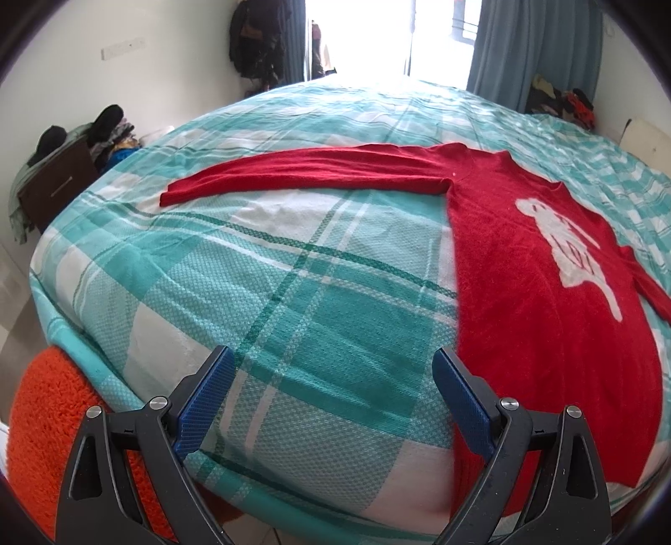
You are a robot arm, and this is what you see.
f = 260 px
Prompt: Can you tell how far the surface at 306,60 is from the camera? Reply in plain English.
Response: The estimated depth of the surface at 306,60 from the camera is 199.3 centimetres.

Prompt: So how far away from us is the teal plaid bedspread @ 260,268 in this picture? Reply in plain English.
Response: The distance from the camera to the teal plaid bedspread @ 260,268 is 16.5 centimetres.

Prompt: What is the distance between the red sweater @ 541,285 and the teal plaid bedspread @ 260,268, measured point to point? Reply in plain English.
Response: The real-world distance between the red sweater @ 541,285 and the teal plaid bedspread @ 260,268 is approximately 21.1 centimetres.

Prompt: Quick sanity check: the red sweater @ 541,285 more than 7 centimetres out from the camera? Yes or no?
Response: yes

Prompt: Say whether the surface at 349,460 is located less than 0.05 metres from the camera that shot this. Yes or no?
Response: no

